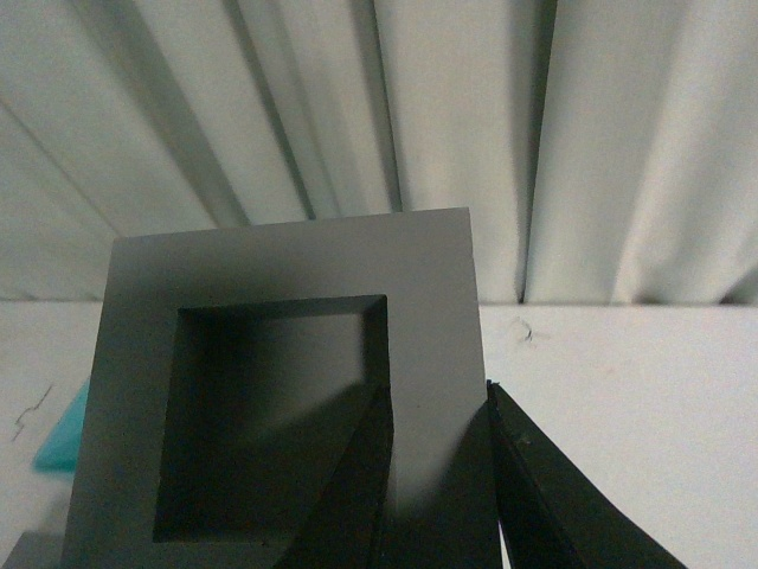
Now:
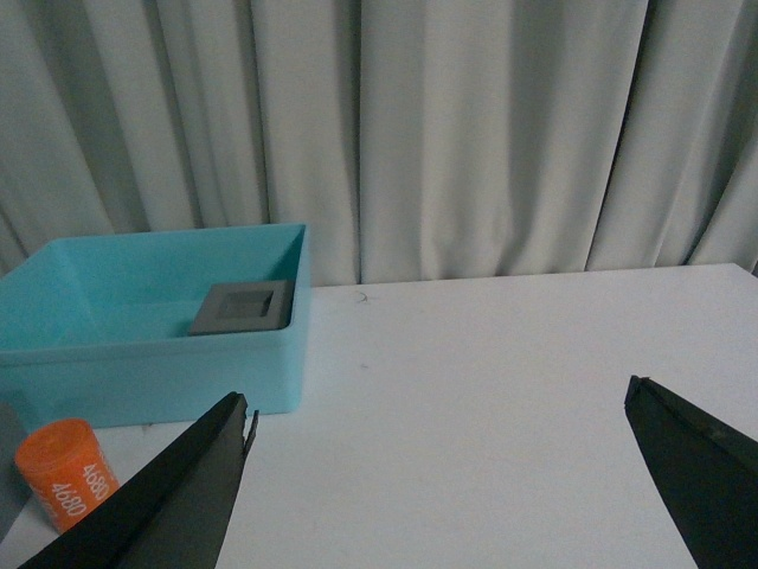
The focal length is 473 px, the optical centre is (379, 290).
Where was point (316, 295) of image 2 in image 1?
hidden
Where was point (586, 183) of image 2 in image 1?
out of view
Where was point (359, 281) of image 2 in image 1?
[520, 300]
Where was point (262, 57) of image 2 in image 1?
[383, 30]
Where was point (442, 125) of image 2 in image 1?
[694, 109]
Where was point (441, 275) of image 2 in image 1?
[640, 298]
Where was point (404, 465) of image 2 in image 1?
out of view
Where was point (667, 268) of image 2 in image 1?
out of view
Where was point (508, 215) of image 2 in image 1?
out of view
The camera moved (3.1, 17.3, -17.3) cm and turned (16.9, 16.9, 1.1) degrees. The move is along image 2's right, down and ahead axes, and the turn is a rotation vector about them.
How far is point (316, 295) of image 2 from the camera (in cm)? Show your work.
Same point in image 1: hidden, so can't triangulate
Depth ≈ 65.0 cm
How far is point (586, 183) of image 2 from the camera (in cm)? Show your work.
Same point in image 1: out of view, so can't triangulate
Depth ≈ 59.8 cm
